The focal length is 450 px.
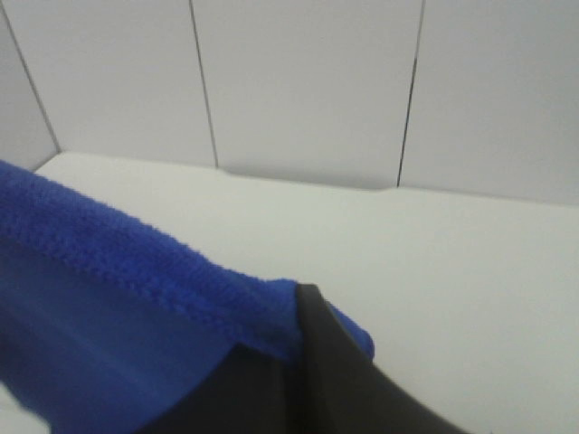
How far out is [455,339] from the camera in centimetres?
60.0

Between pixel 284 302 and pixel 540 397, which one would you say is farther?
pixel 540 397

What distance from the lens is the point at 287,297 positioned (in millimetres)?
108

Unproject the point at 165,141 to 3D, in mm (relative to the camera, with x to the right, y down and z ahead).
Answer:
(-248, -120, 903)

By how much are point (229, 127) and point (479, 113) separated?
1.395 feet

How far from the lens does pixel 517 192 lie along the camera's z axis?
770 millimetres

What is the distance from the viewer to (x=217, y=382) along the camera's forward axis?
0.074 m

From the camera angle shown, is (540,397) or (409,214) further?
(409,214)

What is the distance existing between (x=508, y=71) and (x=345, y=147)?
27.6cm

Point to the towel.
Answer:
[109,298]

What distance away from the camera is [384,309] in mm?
641

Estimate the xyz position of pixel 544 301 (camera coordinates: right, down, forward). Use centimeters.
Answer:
(35.7, 14.0, 64.1)

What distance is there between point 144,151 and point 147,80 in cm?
17.1

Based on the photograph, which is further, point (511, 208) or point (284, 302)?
point (511, 208)

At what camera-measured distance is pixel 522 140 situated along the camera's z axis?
708 mm

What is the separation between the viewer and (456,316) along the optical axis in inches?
24.66

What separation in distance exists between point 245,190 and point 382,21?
389 mm

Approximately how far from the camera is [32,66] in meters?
0.862
